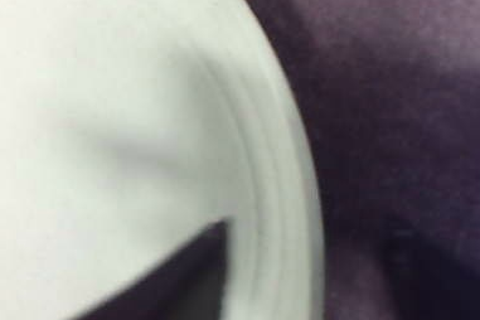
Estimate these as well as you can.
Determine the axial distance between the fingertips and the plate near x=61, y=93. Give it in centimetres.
Something like 5 centimetres.
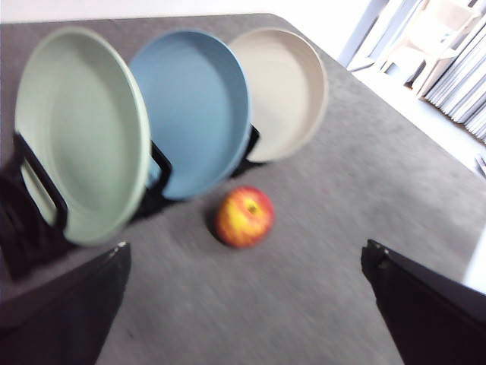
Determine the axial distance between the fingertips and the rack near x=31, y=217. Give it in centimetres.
Something like 21 centimetres.
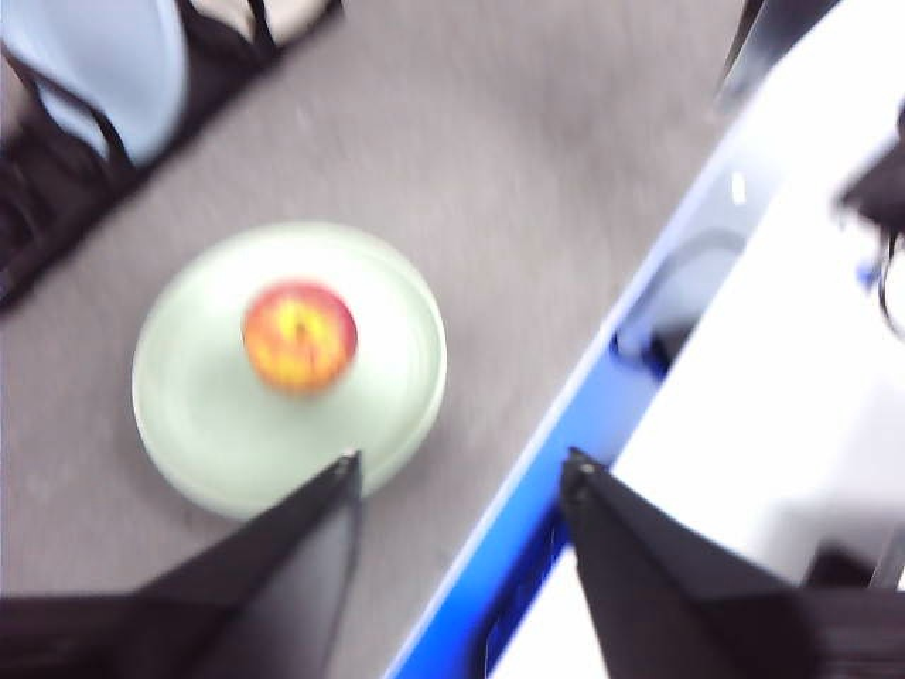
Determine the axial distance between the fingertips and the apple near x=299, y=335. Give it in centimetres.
Something like 25 centimetres.
